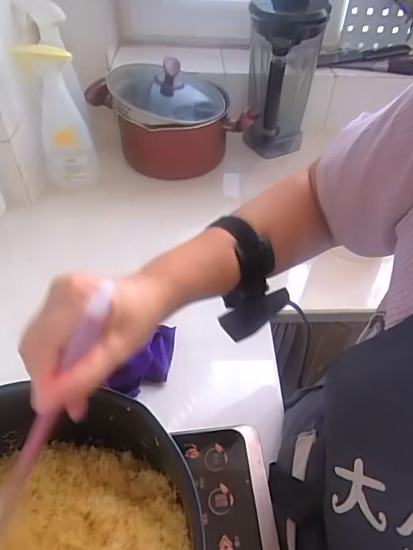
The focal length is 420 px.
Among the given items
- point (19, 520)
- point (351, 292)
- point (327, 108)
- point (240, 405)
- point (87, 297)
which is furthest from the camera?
point (240, 405)

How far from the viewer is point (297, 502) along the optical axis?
1.219 feet

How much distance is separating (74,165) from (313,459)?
667 mm

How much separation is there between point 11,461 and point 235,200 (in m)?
0.753

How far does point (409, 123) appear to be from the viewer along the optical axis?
258 millimetres

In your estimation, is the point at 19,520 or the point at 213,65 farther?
the point at 213,65

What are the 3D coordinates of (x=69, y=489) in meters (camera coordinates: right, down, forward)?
(-0.115, 0.182, 0.369)

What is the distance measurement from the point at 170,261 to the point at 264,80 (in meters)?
0.697

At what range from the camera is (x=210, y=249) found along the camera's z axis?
357 mm

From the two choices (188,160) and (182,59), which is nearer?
(188,160)

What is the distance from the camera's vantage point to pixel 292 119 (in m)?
0.895

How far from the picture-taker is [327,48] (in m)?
1.029

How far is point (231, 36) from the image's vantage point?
1029mm

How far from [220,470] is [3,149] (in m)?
0.631

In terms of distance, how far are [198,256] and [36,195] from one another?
1.884 feet

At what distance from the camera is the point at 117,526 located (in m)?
0.337

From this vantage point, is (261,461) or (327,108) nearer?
(261,461)

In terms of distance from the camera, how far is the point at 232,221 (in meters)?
0.386

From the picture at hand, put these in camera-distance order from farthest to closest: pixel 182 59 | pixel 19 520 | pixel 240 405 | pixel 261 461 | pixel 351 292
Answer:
pixel 240 405
pixel 182 59
pixel 351 292
pixel 261 461
pixel 19 520

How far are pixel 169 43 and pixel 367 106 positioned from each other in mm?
509

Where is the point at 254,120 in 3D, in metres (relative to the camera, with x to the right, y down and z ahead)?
(0.093, -0.299, 0.798)

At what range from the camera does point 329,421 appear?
278mm

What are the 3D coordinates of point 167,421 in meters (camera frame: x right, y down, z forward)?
(-0.172, 0.666, 1.949)
